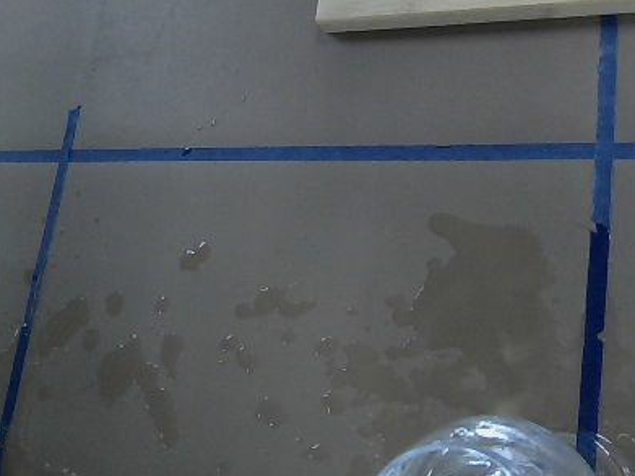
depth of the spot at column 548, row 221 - 41.4 centimeters.
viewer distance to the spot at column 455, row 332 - 42.5 centimeters.
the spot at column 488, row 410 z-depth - 40.6 centimeters.
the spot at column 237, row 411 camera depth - 47.7 centimeters.
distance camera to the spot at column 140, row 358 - 52.0 centimeters.
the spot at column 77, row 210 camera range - 57.6 centimeters.
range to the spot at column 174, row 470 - 48.8 centimeters.
